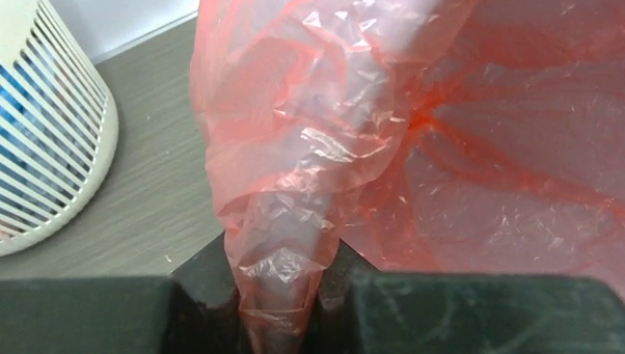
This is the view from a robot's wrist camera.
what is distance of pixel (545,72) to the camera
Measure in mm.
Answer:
Looks like 249 mm.
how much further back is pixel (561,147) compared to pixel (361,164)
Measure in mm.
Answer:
180 mm farther.
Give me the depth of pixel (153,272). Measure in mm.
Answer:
Close to 496 mm.
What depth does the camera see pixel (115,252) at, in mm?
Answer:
Roughly 515 mm from the viewpoint.
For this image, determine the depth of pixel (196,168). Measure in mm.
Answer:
Pixel (196,168) sits about 550 mm away.
